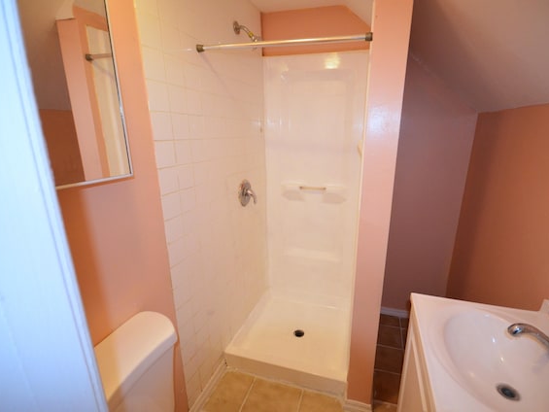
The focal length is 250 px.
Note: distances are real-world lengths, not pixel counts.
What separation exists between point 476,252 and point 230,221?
1.56m

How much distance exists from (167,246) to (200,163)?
1.47ft

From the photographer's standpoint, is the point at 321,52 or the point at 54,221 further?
the point at 321,52

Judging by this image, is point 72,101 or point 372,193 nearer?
point 72,101

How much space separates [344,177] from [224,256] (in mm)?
1106

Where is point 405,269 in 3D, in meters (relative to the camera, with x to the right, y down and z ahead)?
(1.10, 0.53, 2.07)

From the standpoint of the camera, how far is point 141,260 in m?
1.03

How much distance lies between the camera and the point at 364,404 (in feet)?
4.61

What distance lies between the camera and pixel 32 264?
37cm

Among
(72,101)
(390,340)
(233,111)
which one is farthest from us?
(390,340)

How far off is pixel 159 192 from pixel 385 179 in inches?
38.1

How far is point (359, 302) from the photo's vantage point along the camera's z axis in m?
1.26

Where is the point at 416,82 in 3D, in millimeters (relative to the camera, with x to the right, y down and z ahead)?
(992, -863, 1717)

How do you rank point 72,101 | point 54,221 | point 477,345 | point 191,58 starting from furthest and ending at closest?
point 191,58, point 477,345, point 72,101, point 54,221

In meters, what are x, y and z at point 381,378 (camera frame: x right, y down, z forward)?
(0.70, 1.13, 1.63)

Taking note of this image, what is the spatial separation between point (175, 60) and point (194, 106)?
0.20m

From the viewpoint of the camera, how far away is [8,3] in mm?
307

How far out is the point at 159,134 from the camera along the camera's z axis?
42.6 inches

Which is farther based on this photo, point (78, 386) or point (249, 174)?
point (249, 174)

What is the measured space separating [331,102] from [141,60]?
4.44 ft

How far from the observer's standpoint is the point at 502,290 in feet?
3.87

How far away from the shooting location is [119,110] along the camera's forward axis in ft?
2.96

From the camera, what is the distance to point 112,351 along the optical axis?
845 millimetres
